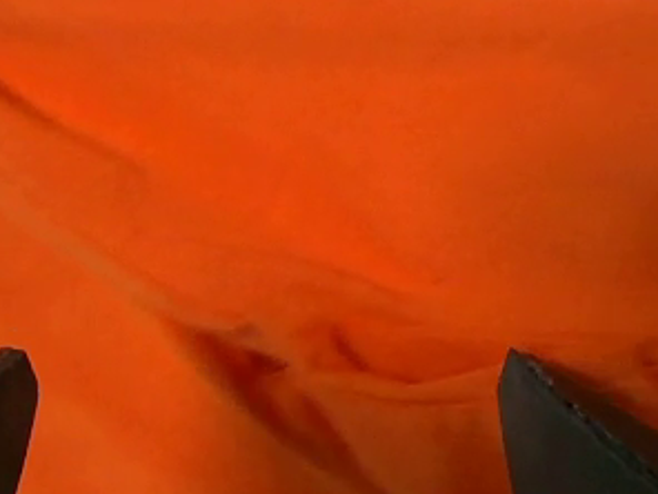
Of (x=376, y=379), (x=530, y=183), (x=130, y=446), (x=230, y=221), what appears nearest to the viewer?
(x=530, y=183)

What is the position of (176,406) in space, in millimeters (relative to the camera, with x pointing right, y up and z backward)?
(-39, -41, -220)

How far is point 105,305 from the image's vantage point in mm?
230

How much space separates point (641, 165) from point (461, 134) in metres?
0.04

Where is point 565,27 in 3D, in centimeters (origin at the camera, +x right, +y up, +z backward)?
(4.3, 4.0, -16.1)

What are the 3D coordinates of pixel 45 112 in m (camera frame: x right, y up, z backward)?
(-0.077, 0.036, -0.235)

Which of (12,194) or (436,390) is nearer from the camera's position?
(436,390)

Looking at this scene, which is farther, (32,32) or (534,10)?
(32,32)

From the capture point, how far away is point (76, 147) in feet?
0.76

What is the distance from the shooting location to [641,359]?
0.505 ft

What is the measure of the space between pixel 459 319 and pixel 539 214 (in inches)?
1.04

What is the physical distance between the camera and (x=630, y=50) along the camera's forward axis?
0.507 feet

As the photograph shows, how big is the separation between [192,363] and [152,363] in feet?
0.04

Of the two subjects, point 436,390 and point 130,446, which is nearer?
point 436,390

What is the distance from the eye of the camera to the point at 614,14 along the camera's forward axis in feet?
0.51

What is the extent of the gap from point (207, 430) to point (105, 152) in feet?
0.25

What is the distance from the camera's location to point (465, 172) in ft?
0.56

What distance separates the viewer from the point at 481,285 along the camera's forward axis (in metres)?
0.17

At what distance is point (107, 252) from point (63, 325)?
1.16 inches

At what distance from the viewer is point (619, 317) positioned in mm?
156

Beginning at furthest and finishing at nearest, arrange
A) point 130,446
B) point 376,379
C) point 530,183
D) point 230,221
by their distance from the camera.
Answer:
point 130,446 → point 230,221 → point 376,379 → point 530,183

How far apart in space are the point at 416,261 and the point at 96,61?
10.3cm

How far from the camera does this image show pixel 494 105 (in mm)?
168
